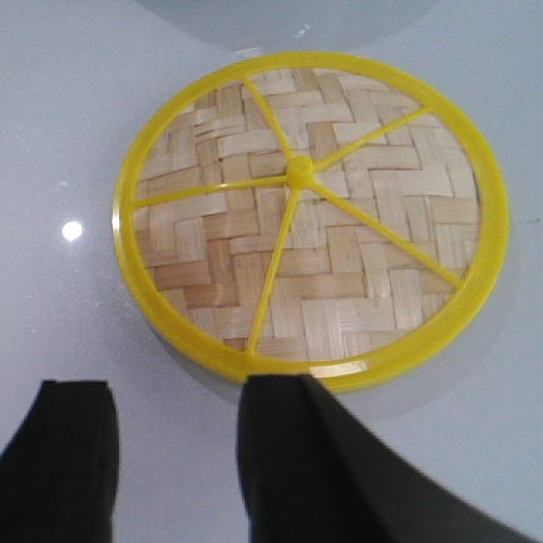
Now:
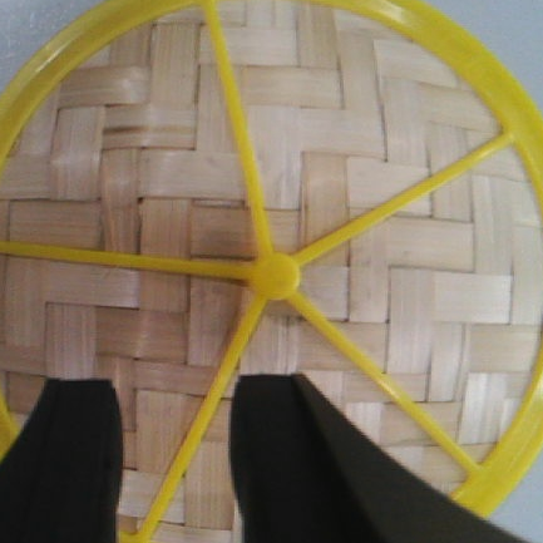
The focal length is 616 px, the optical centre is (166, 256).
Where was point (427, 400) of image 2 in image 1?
[412, 240]
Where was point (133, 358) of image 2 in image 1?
[228, 238]
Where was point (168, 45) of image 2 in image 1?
[225, 95]
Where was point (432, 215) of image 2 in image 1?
[388, 144]
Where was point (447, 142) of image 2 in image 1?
[389, 113]
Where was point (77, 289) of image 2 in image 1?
[190, 211]
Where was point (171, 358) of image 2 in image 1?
[250, 233]
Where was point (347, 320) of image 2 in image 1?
[350, 197]
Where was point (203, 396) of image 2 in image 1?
[272, 250]
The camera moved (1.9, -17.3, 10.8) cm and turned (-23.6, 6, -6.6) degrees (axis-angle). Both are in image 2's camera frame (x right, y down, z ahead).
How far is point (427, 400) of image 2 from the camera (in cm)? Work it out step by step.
In image 1: (412, 240)
Lens distortion: small
Corrected for the turn = (412, 240) rotated by (23.6, -6, 6.6) degrees = (373, 2)
Shift in y = 2 - 400 = -398 px
Pixels from centre = 2 - 256 = -254 px
Depth = (focal length · move down - pixels from centre · move ahead) / shift = (616 · (-17.3) - (-254) · 10.8) / (-398) = (-10656.8 - (-2743.2)) / (-398) = -7913.6 / (-398) = 19.9 cm
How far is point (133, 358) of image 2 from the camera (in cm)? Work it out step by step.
In image 1: (228, 238)
Lens distortion: small
Corrected for the turn = (228, 238) rotated by (23.6, -6, 6.6) degrees = (183, -29)
Shift in y = -29 - 358 = -387 px
Pixels from centre = -29 - 256 = -285 px
Depth = (focal length · move down - pixels from centre · move ahead) / shift = (616 · (-17.3) - (-285) · 10.8) / (-387) = (-10656.8 - (-3078)) / (-387) = -7578.8 / (-387) = 19.6 cm
